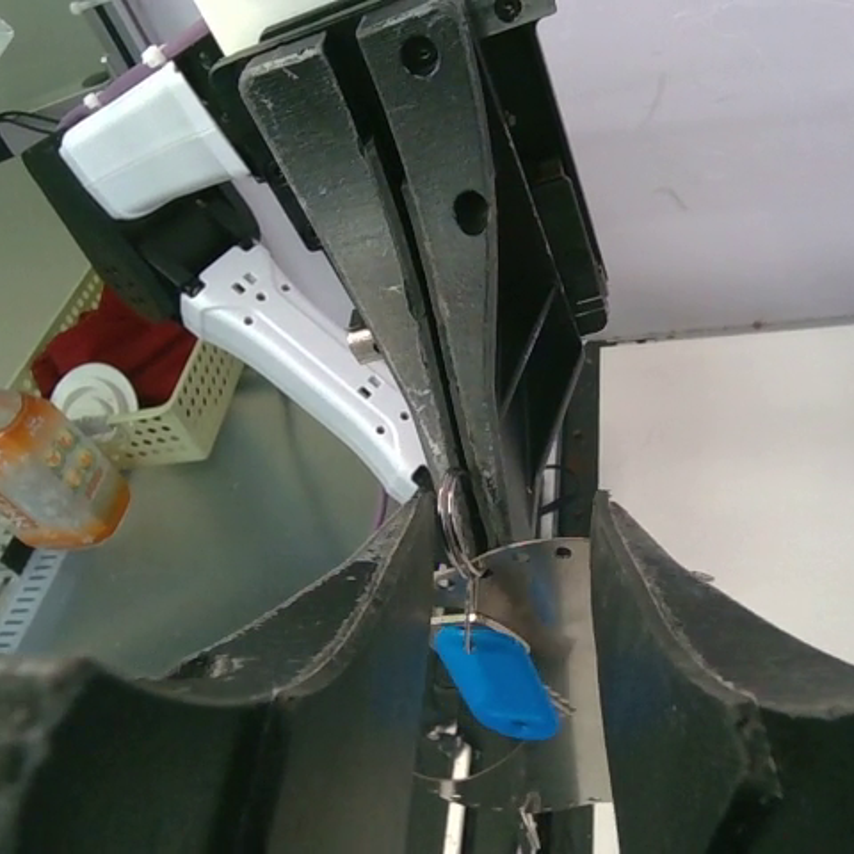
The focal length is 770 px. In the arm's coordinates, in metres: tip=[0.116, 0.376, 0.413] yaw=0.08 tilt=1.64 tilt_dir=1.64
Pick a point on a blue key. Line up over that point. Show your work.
Blue key: at (493, 671)
Where the gripper would land: below the picture
Offset right in the picture ~ -0.011 m
Offset up in the picture ~ -0.013 m, ignoring height (the point only appears above the landing spot because of the viewpoint)
Picture right, in the arm's axes = (cos(yaw), sin(yaw)) = (cos(0.08), sin(0.08)) = (0.997, 0.080)
Picture up, in the arm's axes = (-sin(yaw), cos(yaw)) = (-0.080, 0.997)
Move = offset right * picture right + offset up * picture up = -0.011 * (0.997, 0.080) + (-0.013) * (-0.080, 0.997) = (-0.010, -0.014) m
Target = tip + move = (0.116, 0.376) + (-0.010, -0.014) = (0.106, 0.362) m
Distance to move = sqrt((-0.010)**2 + (-0.014)**2) = 0.017 m
Lined up to begin with (within 0.02 m)? 0.017 < 0.02, so yes
